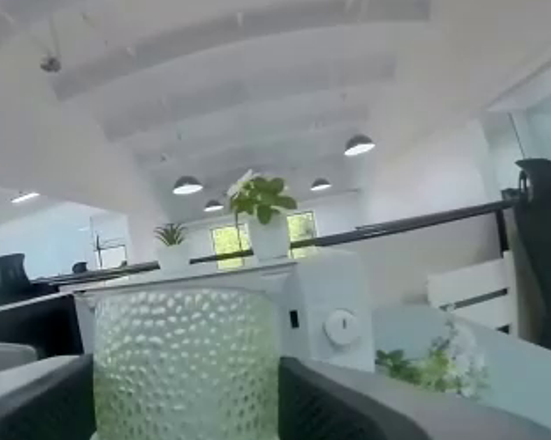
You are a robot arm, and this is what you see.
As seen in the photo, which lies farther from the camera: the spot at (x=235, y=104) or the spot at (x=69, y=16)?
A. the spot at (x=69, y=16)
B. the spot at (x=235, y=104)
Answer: B
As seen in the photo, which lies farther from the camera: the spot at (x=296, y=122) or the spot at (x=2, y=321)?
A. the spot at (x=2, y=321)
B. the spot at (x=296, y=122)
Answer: B
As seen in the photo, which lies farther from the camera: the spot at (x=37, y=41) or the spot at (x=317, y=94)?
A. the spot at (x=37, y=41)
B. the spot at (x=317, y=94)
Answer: B
